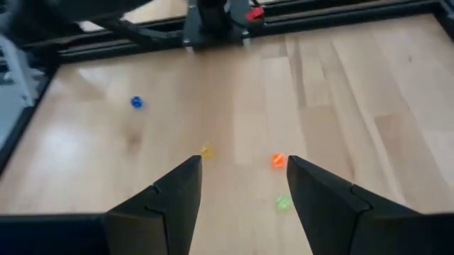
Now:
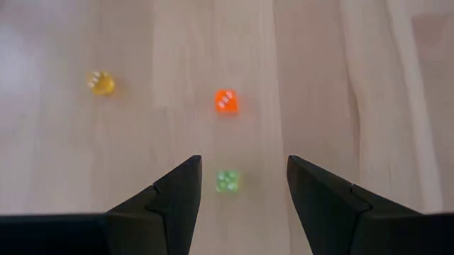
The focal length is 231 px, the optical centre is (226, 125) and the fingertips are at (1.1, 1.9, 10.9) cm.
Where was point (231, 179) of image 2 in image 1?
[284, 202]
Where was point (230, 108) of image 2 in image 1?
[280, 163]
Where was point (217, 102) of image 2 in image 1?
[273, 160]
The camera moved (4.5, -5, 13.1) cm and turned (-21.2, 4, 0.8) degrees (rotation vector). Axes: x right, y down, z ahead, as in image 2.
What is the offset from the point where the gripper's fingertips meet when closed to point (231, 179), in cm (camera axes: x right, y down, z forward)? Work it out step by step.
Same point in image 1: (284, 202)
Lens distortion: small
With the camera's turn undone = (284, 202) rotated by (21.2, -4, -0.8) degrees = (265, 113)
Shift in y = 113 - 179 = -66 px
Pixels from centre = 113 - 125 = -12 px
Depth = (focal length * move down - pixels from centre * move ahead) / shift = (231 * (-5) - (-12) * 13.1) / (-66) = (-1155 - (-157.2)) / (-66) = -997.8 / (-66) = 15.1 cm
Right of the camera = (x - centre x) * depth / focal length = (231 - 226) * 15.1 / 231 = 0.3 cm
Down from the camera = (y - centre y) * depth / focal length = (179 - 125) * 15.1 / 231 = 3.5 cm
From the fingertips = (right, down, depth) - fingertips = (0.3, 3.5, 15.1) - (1.1, 1.9, 10.9) = (-0.8, 1.6, 4.2) cm
Would closing now pinch that exact spot? no
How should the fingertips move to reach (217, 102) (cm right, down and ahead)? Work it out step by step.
Same point in image 1: (273, 160)
Lens distortion: small
With the camera's turn undone = (273, 160) rotated by (21.2, -4, -0.8) degrees = (257, 73)
Shift in x = 257 - 217 = 40 px
Pixels from centre = 257 - 226 = 31 px
Depth = (focal length * move right - pixels from centre * move ahead) / shift = (231 * 4.5 - 31 * 13.1) / 40 = (1039.5 - 406.1) / 40 = 633.4 / 40 = 15.8 cm
Right of the camera = (x - centre x) * depth / focal length = (217 - 226) * 15.8 / 231 = -0.6 cm
Down from the camera = (y - centre y) * depth / focal length = (102 - 125) * 15.8 / 231 = -1.6 cm
From the fingertips = (right, down, depth) - fingertips = (-0.6, -1.6, 15.8) - (1.1, 1.9, 10.9) = (-1.7, -3.5, 4.9) cm
Would closing now pinch that exact spot? no
